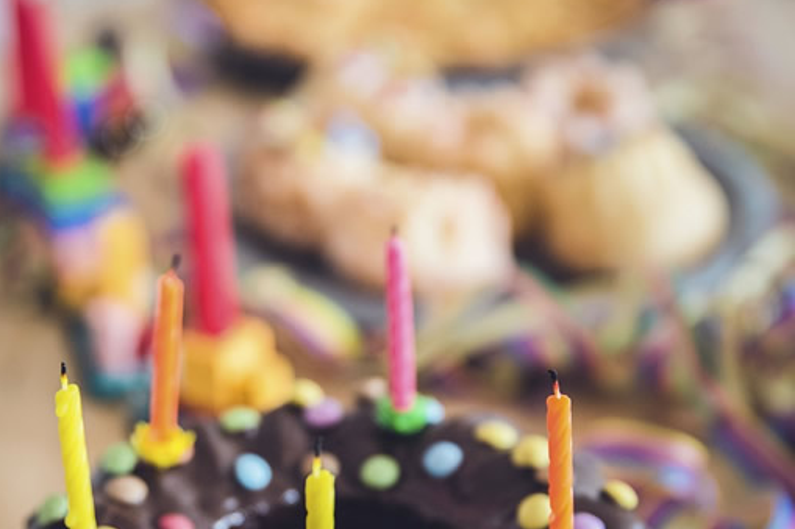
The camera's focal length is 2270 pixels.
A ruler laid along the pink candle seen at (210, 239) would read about 7.6 cm.
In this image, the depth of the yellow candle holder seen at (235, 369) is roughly 90.5 cm.
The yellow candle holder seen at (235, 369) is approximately 4.4 cm in width.
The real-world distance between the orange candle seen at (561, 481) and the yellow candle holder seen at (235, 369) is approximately 30.4 cm.
